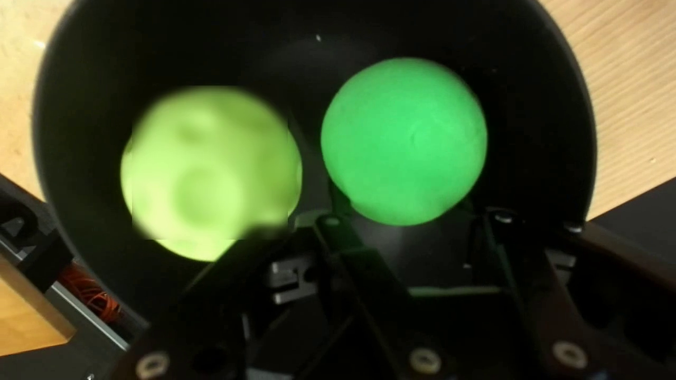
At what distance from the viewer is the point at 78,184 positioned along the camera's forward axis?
0.124 meters

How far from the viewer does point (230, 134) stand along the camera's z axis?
0.116 metres

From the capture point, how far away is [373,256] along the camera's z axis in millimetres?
98

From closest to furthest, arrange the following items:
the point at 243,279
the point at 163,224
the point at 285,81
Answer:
1. the point at 243,279
2. the point at 163,224
3. the point at 285,81

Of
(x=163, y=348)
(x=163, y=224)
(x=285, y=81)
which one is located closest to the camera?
(x=163, y=348)

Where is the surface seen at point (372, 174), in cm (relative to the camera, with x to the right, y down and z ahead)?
(1.1, -0.6, 13.3)

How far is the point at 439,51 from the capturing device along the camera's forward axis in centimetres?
13.9

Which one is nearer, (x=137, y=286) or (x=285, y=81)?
(x=137, y=286)

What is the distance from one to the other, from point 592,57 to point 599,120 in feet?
0.096

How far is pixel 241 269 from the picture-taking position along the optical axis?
101 millimetres

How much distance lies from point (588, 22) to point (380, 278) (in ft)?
0.444

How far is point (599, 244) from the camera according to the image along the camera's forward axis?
0.360 ft

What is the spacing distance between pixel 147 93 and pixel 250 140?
0.146 ft

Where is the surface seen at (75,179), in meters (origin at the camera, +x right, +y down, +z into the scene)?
(-0.083, -0.004, 0.122)

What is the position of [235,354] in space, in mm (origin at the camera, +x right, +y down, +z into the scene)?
(-21, 33, 78)

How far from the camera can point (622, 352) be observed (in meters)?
0.073

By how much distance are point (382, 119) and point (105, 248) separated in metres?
0.105

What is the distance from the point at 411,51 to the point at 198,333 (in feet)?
0.401

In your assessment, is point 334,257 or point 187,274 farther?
point 187,274

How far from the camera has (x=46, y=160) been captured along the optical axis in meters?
0.112

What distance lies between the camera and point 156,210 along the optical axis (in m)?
0.115

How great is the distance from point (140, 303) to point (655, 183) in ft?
0.762

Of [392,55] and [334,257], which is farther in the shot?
[392,55]
